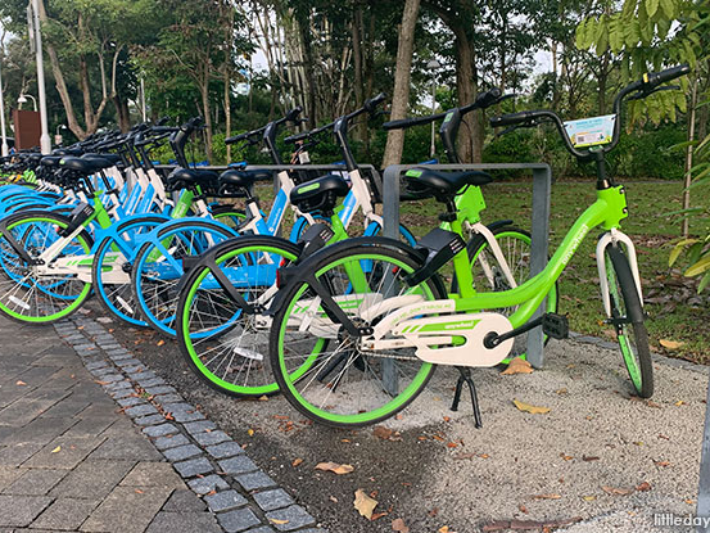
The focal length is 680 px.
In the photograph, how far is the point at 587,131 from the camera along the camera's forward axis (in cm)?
320

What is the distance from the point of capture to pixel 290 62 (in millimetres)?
21889

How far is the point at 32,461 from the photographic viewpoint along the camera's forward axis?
9.18ft

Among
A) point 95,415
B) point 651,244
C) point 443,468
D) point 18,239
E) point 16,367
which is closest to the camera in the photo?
point 443,468

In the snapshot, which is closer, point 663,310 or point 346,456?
point 346,456

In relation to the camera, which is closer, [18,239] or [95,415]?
[95,415]

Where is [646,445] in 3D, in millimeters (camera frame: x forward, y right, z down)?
(2874, 1236, 757)

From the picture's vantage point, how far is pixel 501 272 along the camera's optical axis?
12.1 ft

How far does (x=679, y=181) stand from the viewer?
19.9 meters

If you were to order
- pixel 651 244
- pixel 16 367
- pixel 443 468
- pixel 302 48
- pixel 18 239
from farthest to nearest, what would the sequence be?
pixel 302 48
pixel 651 244
pixel 18 239
pixel 16 367
pixel 443 468

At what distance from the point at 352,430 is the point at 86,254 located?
2.79 m

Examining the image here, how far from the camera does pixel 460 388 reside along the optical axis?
3.24 meters

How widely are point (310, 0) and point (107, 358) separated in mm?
11696

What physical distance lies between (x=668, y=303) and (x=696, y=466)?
264 cm

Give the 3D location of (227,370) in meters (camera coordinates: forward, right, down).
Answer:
(3.80, -0.72, 0.59)

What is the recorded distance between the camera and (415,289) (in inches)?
119

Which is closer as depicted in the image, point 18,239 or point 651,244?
point 18,239

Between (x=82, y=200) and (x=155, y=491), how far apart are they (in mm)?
3549

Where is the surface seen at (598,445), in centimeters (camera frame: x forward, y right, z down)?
(288, 104, 76)

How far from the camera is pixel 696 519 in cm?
218

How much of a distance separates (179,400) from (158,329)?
959mm

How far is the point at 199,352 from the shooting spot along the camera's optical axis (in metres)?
4.02

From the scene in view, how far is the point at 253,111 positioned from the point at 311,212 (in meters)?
28.5
